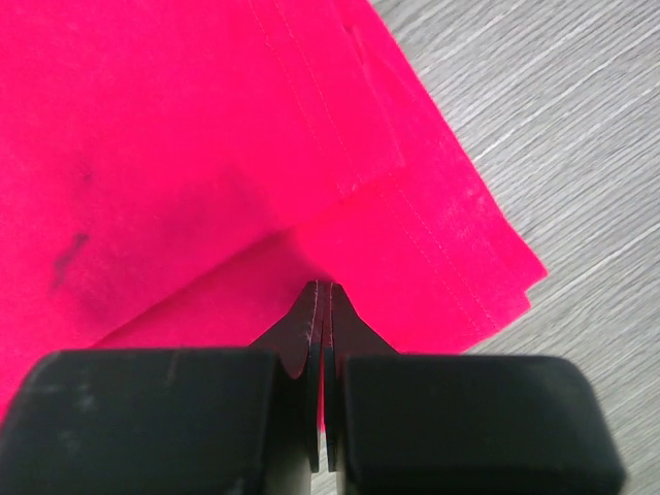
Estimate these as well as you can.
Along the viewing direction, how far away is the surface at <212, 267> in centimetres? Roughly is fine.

15 cm.

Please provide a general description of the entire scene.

A bright pinkish-red piece of fabric with stitched hems lies folded on a grey surface with a wood-grain pattern. The fabric has a few dark marks on its left side. The black fingers of a gripper extend into view from the bottom edge.

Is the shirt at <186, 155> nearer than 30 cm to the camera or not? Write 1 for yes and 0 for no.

1

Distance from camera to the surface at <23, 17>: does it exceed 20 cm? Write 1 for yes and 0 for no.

0

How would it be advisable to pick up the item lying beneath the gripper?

Pinch a folded edge and lift gently.

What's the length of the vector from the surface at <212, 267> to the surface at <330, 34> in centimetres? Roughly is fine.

Close to 9 cm.

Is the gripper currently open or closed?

Closed, or very nearly so.

